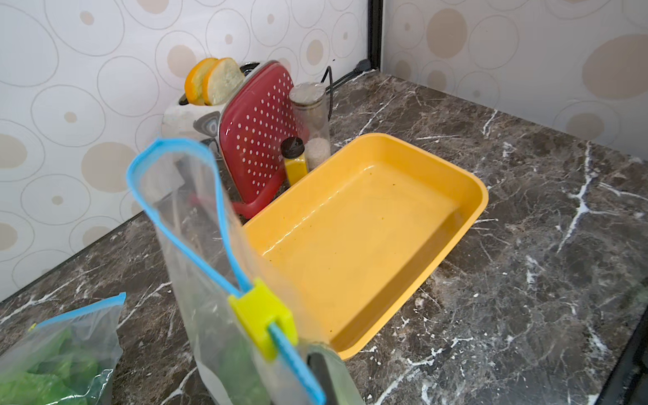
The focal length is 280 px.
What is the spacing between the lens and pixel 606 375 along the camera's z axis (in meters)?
0.339

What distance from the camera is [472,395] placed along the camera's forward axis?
337mm

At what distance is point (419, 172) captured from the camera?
1.731ft

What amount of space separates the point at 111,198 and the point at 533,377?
77.1 centimetres

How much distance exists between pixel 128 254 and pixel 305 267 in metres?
0.361

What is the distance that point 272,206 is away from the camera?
0.467 metres

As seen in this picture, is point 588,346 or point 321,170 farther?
point 321,170

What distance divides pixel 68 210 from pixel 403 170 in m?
0.673

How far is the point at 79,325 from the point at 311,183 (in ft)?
1.305

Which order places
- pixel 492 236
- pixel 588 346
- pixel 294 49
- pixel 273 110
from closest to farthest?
pixel 588 346 → pixel 492 236 → pixel 273 110 → pixel 294 49

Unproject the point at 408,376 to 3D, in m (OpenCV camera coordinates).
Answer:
(0.105, 0.204, 0.355)

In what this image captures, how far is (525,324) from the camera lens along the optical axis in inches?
14.94

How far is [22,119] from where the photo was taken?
428mm

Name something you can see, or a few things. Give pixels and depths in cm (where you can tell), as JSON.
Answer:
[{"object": "red perforated colander", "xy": [256, 133], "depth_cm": 48.2}, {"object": "yellow slider", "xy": [262, 313]}]

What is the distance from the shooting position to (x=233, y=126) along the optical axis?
0.437 metres

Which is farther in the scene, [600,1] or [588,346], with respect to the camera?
[600,1]

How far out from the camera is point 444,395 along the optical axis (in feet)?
1.114

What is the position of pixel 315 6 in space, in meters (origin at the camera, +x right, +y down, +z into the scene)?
(-0.025, -0.457, 0.709)
